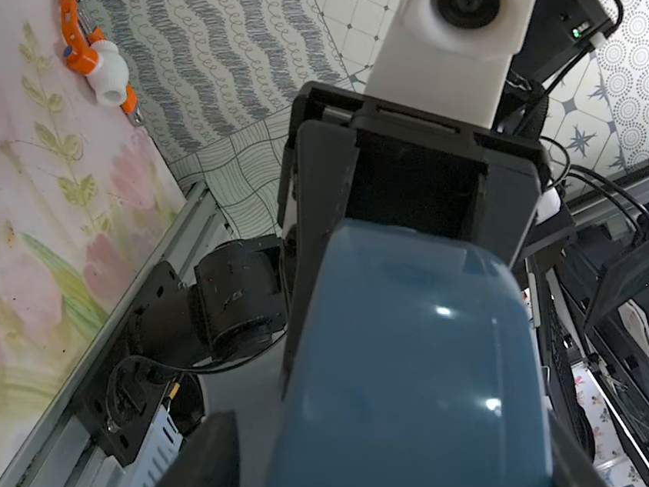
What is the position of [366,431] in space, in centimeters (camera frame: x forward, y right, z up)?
(7.9, 0.7, -2.4)

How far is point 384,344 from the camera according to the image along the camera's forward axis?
0.084 meters

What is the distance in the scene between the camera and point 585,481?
0.078 metres

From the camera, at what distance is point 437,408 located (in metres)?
0.080

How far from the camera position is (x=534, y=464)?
0.078 metres

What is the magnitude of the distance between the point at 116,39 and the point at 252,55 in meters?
0.185

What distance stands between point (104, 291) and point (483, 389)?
47.4cm

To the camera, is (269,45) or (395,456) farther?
(269,45)

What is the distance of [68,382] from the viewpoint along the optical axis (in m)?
0.427

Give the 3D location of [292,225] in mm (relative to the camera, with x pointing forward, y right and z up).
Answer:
(167, -9, 6)

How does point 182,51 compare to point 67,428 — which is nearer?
point 67,428

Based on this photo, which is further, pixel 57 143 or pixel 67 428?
pixel 57 143

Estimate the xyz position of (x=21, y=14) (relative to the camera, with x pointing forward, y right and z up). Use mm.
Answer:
(514, -297, 215)

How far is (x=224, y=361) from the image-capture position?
454 millimetres

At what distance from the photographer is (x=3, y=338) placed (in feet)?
1.271

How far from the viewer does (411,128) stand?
0.609 feet

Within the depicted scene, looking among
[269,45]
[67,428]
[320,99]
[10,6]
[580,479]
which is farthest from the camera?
[269,45]

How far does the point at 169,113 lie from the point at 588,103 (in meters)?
0.618

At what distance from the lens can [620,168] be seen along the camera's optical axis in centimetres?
76.7

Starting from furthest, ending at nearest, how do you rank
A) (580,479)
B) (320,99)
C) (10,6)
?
1. (10,6)
2. (320,99)
3. (580,479)

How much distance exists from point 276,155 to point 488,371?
71.1 cm

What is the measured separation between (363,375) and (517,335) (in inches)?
1.03

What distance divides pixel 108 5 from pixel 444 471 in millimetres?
761
